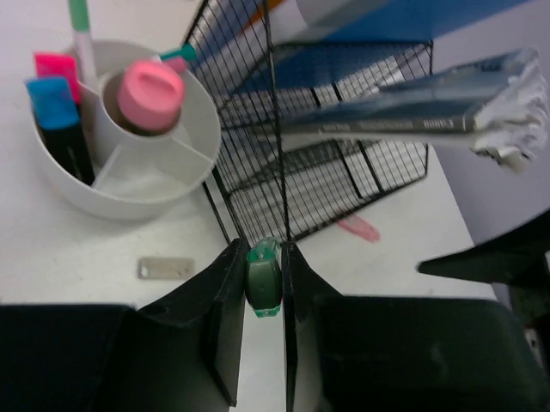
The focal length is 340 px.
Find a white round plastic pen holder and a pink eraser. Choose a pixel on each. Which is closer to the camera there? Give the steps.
White round plastic pen holder: pixel (140, 182), depth ~ 31.8 cm
Pink eraser: pixel (151, 90), depth ~ 22.7 cm
Compare the depths: 22.7 < 31.8
Closer: pink eraser
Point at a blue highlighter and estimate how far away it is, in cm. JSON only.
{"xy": [56, 113], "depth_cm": 24.1}
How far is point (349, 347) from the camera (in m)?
0.03
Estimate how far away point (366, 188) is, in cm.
55.1
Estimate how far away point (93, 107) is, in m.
0.26
